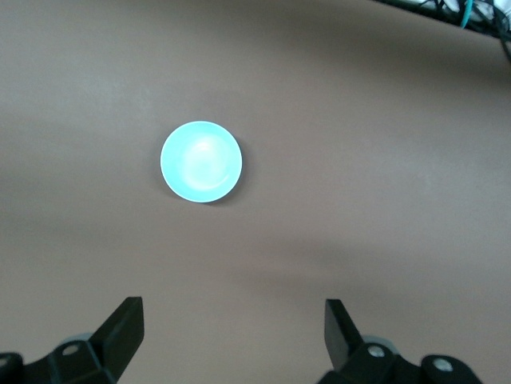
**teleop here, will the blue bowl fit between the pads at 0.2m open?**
Yes.

